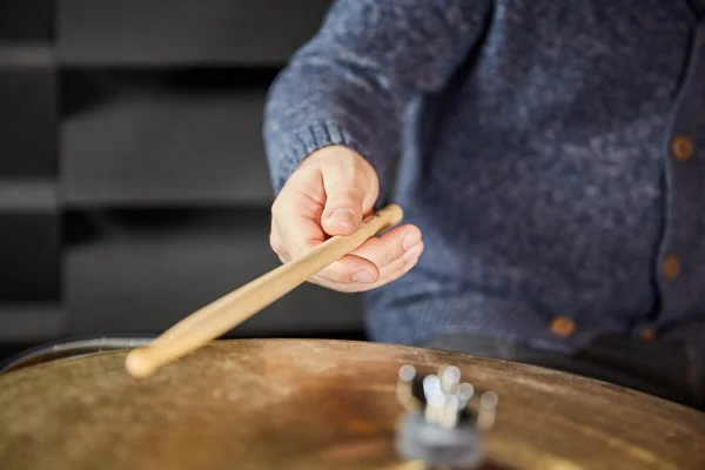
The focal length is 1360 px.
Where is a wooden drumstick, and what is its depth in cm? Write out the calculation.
Position in the image: (252, 296)
Edge pixels: (127, 369), (400, 209)
Span in the image = sqrt((400 - 127)^2 + (369 - 209)^2) = 316 px
True span ≈ 25.0 cm
Distance = focal length * true span / span in the image = 1360 * 25.0 / 316 = 107.6 cm
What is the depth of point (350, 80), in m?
1.560
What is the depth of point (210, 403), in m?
1.135
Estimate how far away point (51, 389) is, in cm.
113.4
